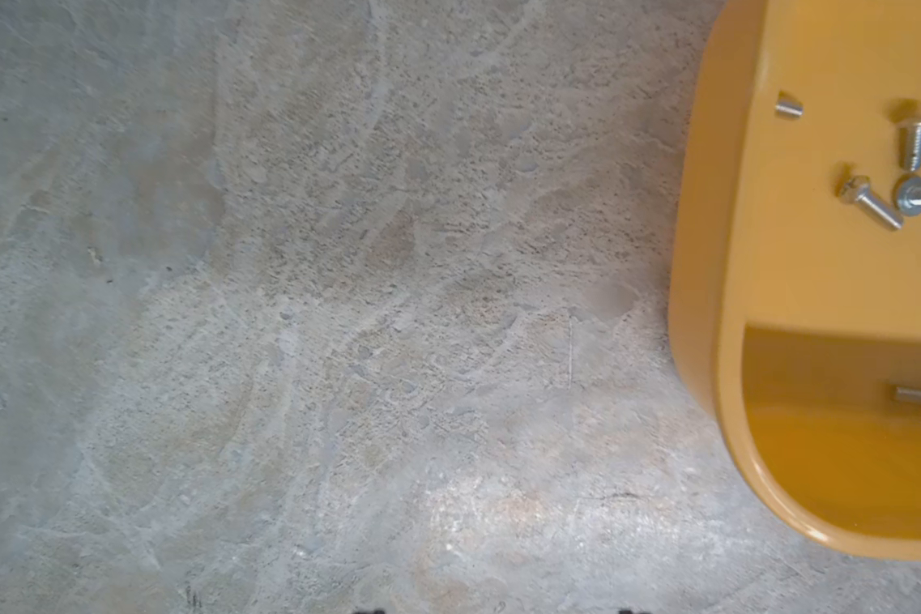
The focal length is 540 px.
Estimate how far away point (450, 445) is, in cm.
18.8
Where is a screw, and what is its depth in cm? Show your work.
Pixel: (859, 193)
Endpoints: (844, 183), (899, 215)
Size in the image = sqrt((899 - 844)**2 + (215 - 183)**2) = 64 px
Actual size ~ 2.2 cm
Distance = focal length * actual size / size in the image = 540 * 2.2 / 64 = 18.6 cm
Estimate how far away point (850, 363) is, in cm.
19.2
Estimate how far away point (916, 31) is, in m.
0.173
